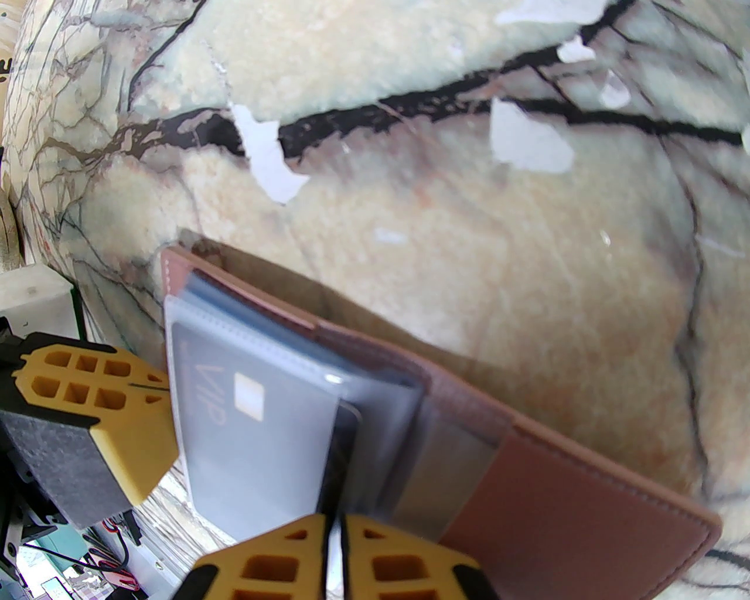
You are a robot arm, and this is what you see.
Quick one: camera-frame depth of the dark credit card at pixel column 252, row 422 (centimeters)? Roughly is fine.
roughly 9 cm
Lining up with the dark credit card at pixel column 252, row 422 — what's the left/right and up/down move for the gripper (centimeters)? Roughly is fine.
left by 2 cm; up by 2 cm
